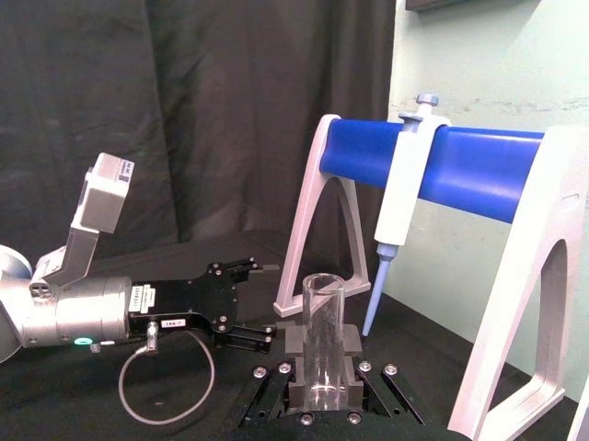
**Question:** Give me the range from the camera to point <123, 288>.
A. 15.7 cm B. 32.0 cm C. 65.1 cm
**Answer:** B.

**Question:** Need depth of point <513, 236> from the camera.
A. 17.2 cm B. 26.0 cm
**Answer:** B.

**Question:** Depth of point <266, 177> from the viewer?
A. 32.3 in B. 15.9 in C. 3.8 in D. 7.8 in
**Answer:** A.

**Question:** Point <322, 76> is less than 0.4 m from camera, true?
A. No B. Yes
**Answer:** A.

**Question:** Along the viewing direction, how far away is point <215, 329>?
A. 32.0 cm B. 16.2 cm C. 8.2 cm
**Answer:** A.

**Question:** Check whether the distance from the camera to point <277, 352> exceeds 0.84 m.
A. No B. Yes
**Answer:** A.

